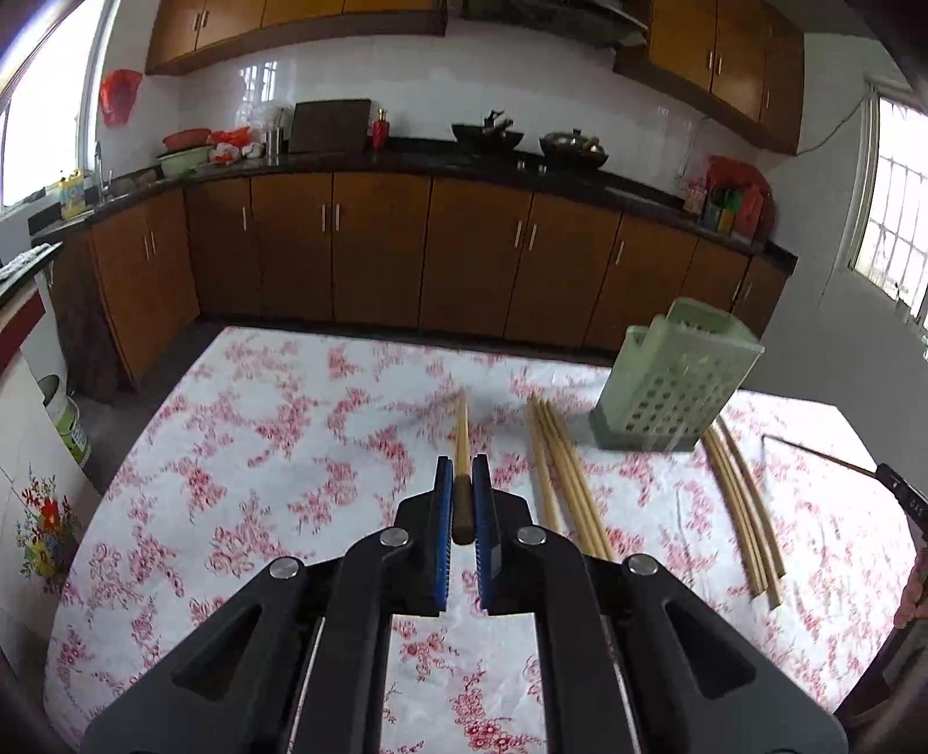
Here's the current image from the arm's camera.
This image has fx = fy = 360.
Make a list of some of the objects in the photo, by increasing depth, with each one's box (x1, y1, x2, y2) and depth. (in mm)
green plastic basket: [590, 298, 764, 451]; 262 mm
red plastic bag: [209, 126, 253, 148]; 1296 mm
black cutting board: [288, 99, 372, 154]; 1359 mm
red bottle: [372, 108, 390, 150]; 1373 mm

